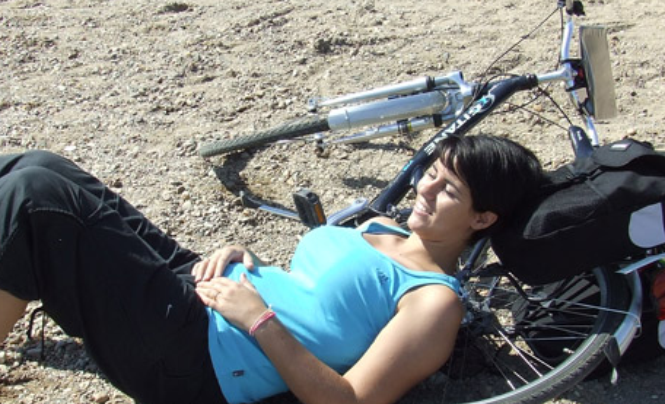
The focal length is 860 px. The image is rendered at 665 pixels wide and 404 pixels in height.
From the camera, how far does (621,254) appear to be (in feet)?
10.0

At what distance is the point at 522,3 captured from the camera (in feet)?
23.7

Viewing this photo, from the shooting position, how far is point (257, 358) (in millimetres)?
2967

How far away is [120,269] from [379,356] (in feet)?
2.98

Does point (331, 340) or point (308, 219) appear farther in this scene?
point (308, 219)

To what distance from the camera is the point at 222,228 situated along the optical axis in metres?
4.58

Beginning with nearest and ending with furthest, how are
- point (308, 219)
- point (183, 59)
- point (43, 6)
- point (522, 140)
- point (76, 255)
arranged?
point (76, 255)
point (308, 219)
point (522, 140)
point (183, 59)
point (43, 6)

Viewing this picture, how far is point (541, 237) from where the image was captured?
302 cm

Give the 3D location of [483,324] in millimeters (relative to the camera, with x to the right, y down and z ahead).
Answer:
(583, 475, 3347)

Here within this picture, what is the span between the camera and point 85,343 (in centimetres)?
290

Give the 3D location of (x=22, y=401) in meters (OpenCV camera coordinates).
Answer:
(-1.18, 0.76, 3.21)

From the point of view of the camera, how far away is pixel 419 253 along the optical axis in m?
3.17

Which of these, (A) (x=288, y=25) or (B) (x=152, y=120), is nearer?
(B) (x=152, y=120)

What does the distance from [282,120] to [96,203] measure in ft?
9.39

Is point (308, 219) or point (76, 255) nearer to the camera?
point (76, 255)

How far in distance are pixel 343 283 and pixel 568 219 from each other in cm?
80

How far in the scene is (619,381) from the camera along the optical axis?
131 inches

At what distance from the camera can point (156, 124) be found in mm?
5631

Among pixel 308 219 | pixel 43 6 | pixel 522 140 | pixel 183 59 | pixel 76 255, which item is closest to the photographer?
pixel 76 255

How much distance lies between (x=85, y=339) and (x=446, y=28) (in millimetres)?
4672

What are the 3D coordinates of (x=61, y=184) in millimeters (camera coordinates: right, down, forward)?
(-889, -57, 2792)

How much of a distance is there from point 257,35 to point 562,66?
328 centimetres

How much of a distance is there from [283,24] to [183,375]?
4548 millimetres
